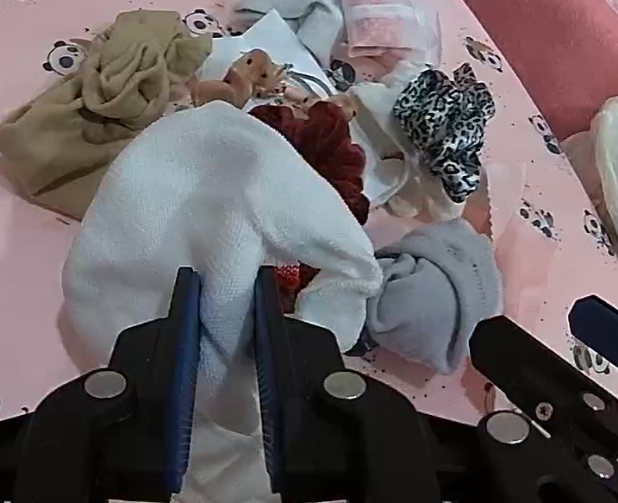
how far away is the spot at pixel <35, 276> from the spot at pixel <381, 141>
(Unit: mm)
The spot at pixel <35, 276> lies at a distance from the spot at pixel <381, 141> of about 165 mm.
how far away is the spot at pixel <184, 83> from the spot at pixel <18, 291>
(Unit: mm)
The spot at pixel <184, 83> lies at a distance from the spot at pixel <18, 291> of about 116 mm.
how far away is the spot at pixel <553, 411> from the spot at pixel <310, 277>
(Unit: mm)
The spot at pixel <553, 411> lies at a distance from the spot at pixel <310, 277> of about 74 mm.
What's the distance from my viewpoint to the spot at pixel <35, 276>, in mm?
Along the camera's viewing axis, the spot at pixel <35, 276> is 178 mm out.
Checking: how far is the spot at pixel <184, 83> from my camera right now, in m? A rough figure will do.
From the viewpoint of this photo, the spot at pixel <184, 83> is 0.22 m away.
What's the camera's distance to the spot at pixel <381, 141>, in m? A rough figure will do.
Measured from the camera, the spot at pixel <381, 141> is 0.25 m away.
